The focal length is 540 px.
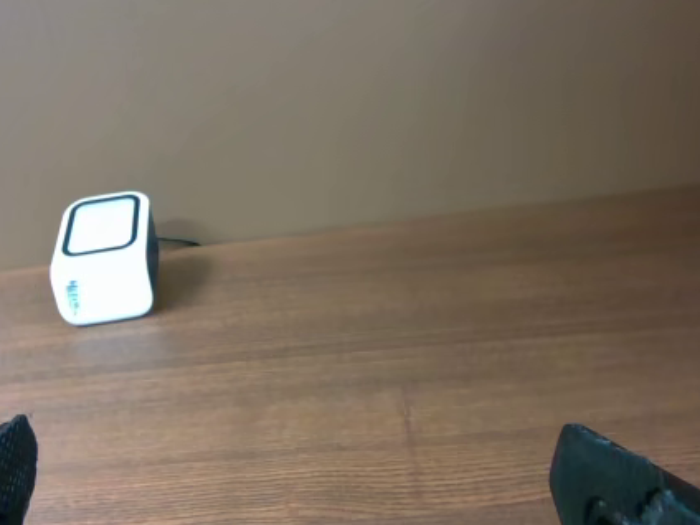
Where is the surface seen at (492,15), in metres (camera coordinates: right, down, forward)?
(0.142, -0.249, 0.549)

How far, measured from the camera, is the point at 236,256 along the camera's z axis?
0.589m

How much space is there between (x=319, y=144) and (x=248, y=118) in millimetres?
82

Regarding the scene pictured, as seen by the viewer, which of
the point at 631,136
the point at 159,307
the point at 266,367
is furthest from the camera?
the point at 631,136

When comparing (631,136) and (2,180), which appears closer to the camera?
(2,180)

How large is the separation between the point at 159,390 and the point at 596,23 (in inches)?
21.61

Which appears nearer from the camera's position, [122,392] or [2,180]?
[122,392]

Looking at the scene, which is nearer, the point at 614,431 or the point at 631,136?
the point at 614,431

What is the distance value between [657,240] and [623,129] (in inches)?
5.71

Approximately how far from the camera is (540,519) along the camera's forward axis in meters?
0.288

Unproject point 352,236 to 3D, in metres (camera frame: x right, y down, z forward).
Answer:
(0.001, -0.029, 0.614)

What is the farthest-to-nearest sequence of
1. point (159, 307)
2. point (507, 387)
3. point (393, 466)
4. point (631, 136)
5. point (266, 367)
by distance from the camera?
point (631, 136)
point (159, 307)
point (266, 367)
point (507, 387)
point (393, 466)

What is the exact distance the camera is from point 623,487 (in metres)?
0.080

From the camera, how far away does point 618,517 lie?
8.1cm

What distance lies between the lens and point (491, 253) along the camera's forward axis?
55.2 centimetres

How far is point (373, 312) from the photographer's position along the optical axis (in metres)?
0.471

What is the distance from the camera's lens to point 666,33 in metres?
0.580

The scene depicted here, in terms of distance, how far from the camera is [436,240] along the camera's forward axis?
58.9 cm

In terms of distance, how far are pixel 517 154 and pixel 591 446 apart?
57.5 cm

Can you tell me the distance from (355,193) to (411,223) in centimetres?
7.3

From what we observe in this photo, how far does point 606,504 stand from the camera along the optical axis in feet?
0.275

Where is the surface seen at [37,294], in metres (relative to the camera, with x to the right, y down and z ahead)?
(-0.337, 0.035, 0.544)

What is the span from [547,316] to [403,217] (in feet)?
0.772
